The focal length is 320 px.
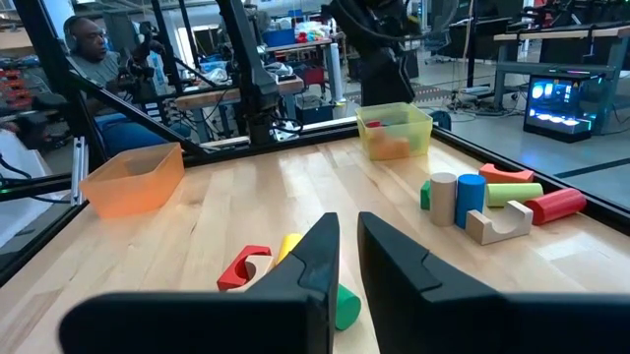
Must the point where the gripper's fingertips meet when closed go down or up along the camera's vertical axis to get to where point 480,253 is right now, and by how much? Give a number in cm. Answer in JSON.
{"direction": "down", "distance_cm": 6.3}

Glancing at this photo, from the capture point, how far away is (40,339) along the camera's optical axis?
12.24 inches

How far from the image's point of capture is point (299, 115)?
223.3 centimetres

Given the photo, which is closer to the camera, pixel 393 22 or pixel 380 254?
pixel 380 254

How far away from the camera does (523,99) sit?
3.649 m

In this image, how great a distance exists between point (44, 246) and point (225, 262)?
326 mm

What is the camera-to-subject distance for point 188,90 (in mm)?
2048

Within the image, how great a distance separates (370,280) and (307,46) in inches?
163.52

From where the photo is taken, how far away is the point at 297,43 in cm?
390.4

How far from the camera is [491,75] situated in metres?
3.935

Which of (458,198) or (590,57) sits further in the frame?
(590,57)

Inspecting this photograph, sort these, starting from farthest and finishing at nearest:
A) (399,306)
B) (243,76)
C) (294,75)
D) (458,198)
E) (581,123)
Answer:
(581,123) → (294,75) → (243,76) → (458,198) → (399,306)

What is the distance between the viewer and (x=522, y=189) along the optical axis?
1.295 feet

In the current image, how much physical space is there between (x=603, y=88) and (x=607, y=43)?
0.346 m

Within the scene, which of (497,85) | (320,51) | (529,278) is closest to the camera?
(529,278)

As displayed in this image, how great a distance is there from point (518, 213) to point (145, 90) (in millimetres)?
2056

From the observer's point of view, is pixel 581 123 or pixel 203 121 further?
pixel 581 123

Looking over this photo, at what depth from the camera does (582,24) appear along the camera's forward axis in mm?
2765

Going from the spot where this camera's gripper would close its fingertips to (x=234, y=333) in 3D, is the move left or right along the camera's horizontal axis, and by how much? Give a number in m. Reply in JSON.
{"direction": "left", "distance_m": 0.019}

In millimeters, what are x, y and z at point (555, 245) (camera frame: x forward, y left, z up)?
(336, -254, -72)

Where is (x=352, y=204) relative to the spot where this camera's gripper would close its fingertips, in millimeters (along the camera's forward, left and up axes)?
(368, -48, -21)

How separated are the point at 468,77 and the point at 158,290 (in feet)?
13.514

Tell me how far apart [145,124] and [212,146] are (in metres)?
0.159

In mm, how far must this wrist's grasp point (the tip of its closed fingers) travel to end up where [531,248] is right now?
322

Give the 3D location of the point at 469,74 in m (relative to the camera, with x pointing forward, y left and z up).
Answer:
(3.701, -1.793, 1.185)

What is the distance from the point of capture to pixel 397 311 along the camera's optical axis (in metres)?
0.071

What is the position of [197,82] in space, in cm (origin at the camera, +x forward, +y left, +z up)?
(215.0, 77.5, 63.4)
